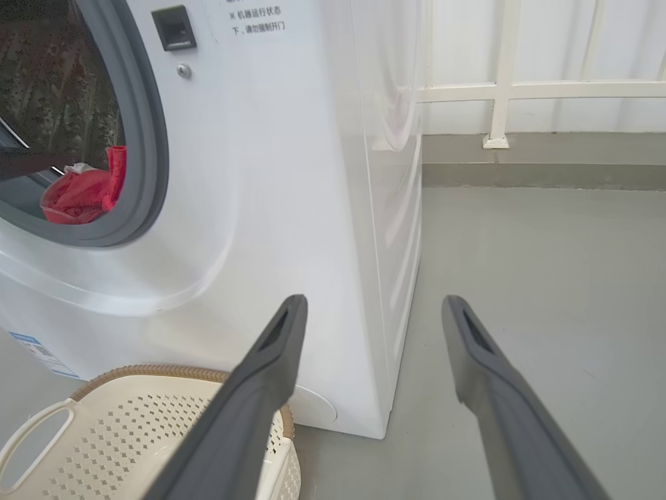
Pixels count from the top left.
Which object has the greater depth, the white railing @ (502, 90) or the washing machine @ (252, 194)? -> The white railing
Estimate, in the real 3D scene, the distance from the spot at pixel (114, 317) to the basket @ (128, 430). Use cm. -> 17.9 centimeters
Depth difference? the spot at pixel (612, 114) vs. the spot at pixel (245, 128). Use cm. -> 76.4 centimeters
